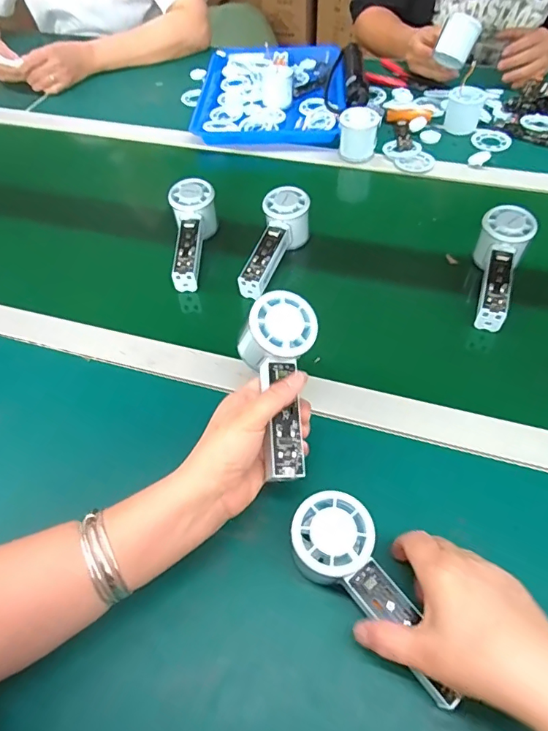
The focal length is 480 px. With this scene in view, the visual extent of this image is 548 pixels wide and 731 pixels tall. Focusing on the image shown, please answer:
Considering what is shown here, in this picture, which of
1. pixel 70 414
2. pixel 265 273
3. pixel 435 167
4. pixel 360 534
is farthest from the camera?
pixel 435 167

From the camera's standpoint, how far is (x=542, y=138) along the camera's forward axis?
732 mm

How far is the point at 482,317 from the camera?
0.51m

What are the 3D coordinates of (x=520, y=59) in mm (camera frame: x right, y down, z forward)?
(415, -515, 814)

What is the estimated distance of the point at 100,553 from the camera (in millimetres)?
330

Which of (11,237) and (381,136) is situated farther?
(11,237)

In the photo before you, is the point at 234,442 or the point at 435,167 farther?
the point at 435,167

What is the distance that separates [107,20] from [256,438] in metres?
1.14

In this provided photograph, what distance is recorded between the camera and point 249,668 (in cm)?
34.5

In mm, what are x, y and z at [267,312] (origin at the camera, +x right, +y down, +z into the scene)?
(-6, -44, 398)

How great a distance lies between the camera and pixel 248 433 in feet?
1.17

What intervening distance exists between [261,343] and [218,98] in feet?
2.21

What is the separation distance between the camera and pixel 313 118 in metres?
0.81

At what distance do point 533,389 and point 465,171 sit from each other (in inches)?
14.25

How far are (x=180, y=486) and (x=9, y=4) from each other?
126.7 centimetres

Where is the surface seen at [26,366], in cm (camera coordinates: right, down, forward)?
(-26.4, 0.1, 51.6)

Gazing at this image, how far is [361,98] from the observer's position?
30.85 inches

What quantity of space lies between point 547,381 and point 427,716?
0.36 meters

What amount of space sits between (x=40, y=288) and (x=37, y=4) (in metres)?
0.67

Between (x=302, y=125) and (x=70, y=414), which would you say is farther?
(x=302, y=125)

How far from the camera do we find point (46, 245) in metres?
0.90

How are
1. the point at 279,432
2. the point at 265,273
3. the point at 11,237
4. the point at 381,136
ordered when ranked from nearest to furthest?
the point at 279,432 < the point at 265,273 < the point at 381,136 < the point at 11,237

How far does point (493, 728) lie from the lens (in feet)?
1.04
